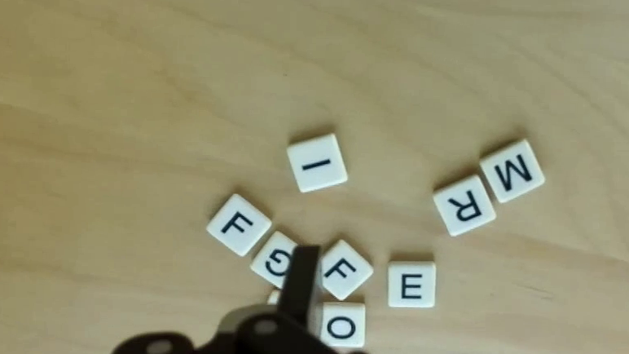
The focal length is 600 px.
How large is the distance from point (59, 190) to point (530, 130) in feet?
0.59

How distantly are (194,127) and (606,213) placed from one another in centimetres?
15.9

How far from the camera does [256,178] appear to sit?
0.757 ft

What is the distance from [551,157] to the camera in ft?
0.70

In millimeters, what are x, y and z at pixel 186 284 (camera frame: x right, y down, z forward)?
(-52, 44, 248)

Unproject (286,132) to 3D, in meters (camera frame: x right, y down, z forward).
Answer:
(-0.010, -0.016, 0.224)

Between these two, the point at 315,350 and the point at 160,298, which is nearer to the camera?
the point at 315,350

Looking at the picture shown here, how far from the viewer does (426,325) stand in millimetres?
242

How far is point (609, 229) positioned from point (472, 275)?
0.182ft

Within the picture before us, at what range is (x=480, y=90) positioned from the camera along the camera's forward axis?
0.21 metres

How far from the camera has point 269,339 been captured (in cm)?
11.2

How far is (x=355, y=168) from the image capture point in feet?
0.74

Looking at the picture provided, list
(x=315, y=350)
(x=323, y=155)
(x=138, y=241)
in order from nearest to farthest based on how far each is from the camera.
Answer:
(x=315, y=350) → (x=323, y=155) → (x=138, y=241)

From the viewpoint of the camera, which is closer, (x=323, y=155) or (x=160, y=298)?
(x=323, y=155)

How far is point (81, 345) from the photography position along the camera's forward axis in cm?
26.4

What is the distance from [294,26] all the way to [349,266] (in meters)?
0.09

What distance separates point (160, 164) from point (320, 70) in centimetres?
7.1

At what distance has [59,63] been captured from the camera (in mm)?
226

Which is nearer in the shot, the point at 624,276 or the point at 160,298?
the point at 624,276

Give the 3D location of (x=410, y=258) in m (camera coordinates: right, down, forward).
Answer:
(0.038, 0.033, 0.234)

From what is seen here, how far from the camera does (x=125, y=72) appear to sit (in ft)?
0.74

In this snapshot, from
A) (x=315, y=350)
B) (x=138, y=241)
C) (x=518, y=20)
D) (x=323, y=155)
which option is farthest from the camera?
(x=138, y=241)

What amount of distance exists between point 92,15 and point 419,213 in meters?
0.14
